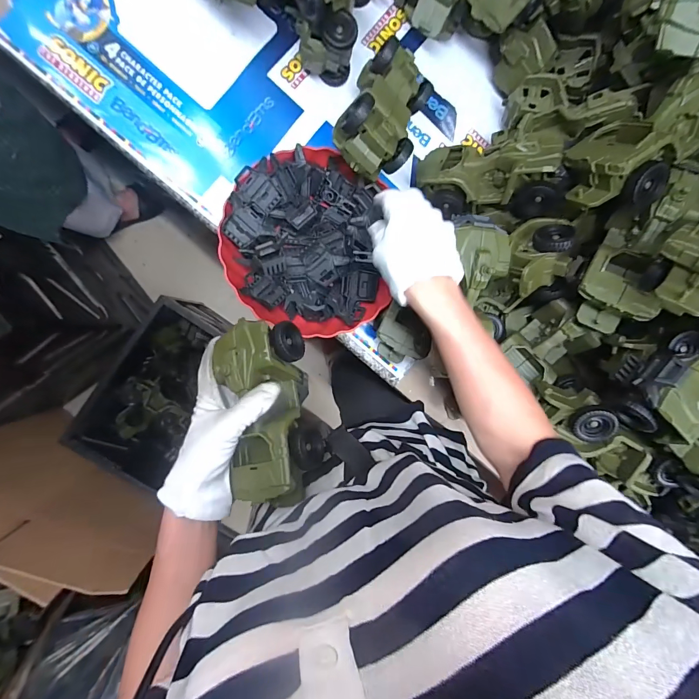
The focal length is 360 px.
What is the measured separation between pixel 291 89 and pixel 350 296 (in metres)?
0.30

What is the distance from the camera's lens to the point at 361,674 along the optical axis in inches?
6.76

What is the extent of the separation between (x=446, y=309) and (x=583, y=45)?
43.9 centimetres

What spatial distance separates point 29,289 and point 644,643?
88.6 cm

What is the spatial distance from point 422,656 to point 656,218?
45.6 centimetres

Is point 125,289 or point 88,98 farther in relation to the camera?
point 125,289

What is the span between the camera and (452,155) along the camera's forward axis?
1.622 ft

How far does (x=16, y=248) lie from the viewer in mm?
686

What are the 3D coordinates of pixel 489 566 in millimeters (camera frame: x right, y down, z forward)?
(77, 119, 199)

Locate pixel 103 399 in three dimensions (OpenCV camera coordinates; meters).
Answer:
(-0.630, 0.128, 0.928)

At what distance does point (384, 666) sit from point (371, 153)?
46.3 centimetres

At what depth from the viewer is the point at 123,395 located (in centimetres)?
92.7

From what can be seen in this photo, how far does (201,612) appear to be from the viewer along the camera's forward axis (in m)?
0.24

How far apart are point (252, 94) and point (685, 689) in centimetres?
66.4

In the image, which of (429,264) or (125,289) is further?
(125,289)

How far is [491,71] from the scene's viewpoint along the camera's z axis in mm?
534

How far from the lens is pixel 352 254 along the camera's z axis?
496 millimetres

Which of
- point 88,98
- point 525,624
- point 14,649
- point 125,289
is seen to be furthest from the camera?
point 125,289

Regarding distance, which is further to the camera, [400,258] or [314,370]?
[314,370]

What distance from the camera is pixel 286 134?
0.51 m

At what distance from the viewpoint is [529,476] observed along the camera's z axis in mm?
317

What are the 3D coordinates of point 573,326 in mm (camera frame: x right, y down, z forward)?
(270, -28, 437)

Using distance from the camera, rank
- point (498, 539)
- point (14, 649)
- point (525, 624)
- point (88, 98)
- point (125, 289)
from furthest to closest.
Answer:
point (125, 289) → point (14, 649) → point (88, 98) → point (498, 539) → point (525, 624)
